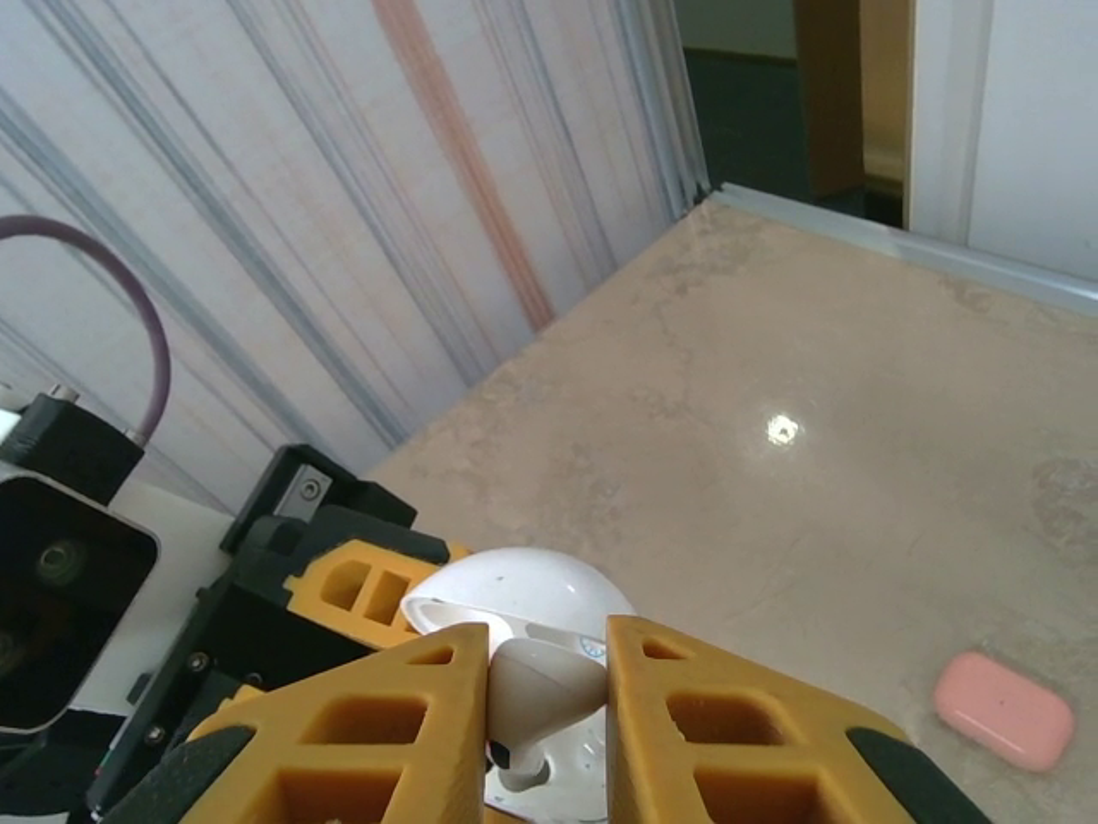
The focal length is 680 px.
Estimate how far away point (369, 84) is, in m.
0.597
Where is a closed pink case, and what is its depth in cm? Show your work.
Location: (1004, 708)
Opposite edges: (983, 745), (1024, 677)
Size in pixels = sqrt((1024 - 983)^2 + (745 - 677)^2) = 79 px
True size ≈ 4.3 cm
Depth = focal length * true size / size in pixels = 680 * 4.3 / 79 = 37.0 cm
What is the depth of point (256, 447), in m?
0.684
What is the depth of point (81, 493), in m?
0.140
